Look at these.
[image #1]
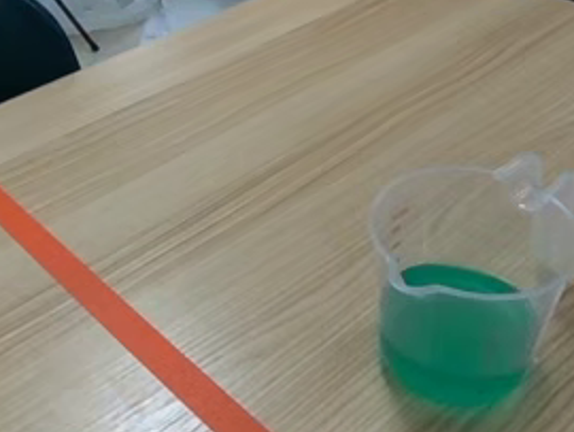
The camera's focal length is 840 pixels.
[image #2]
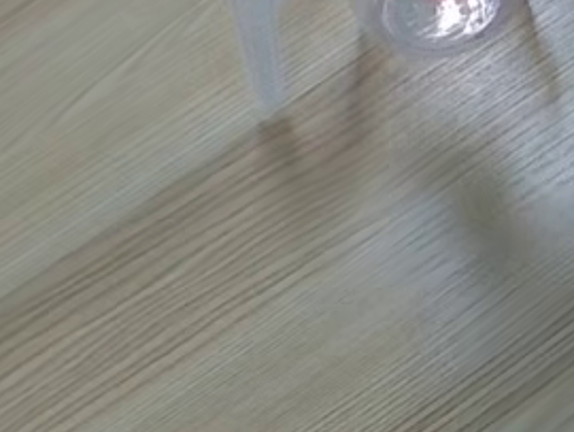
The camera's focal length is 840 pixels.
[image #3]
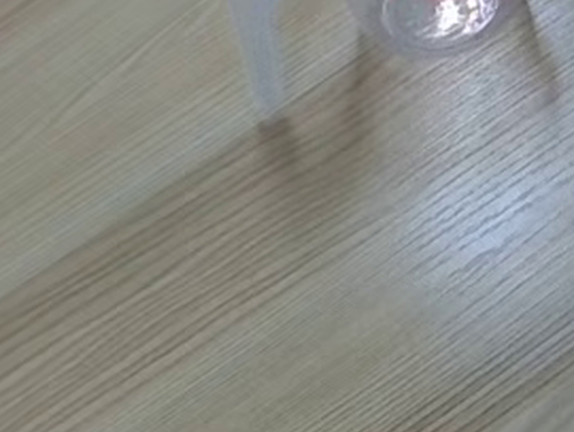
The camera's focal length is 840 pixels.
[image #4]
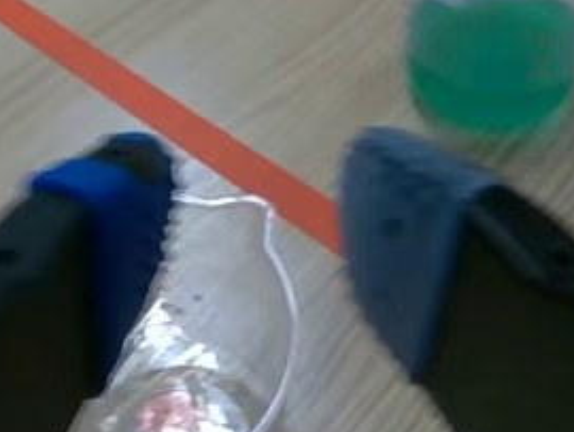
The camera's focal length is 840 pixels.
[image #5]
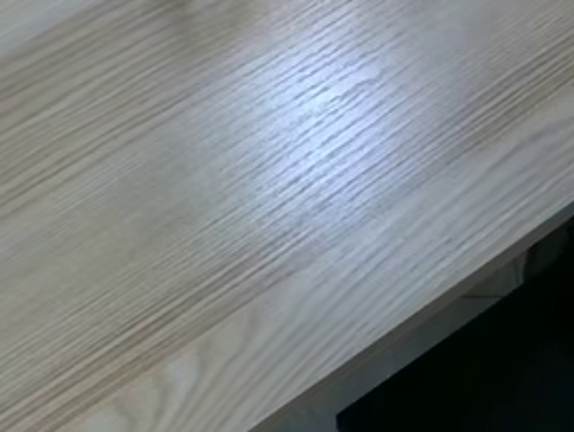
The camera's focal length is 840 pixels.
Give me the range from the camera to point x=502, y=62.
34.1 cm.
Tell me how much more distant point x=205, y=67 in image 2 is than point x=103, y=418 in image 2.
7.4 cm.
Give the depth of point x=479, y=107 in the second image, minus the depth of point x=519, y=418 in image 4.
24.9 cm.
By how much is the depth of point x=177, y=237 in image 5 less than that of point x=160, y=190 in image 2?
6.6 cm.
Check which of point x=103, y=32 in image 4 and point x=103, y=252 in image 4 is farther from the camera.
Point x=103, y=32 in image 4.
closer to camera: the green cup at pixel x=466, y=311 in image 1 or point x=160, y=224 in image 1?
The green cup at pixel x=466, y=311 in image 1.
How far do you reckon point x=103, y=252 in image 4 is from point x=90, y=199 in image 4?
0.8 cm.
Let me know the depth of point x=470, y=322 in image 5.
53.5 cm.
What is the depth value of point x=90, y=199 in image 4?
11.7 cm.
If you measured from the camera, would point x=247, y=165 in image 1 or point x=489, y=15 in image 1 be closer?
Point x=247, y=165 in image 1.
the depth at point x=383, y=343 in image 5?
29.8 cm.
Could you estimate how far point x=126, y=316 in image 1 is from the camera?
46.1 cm.
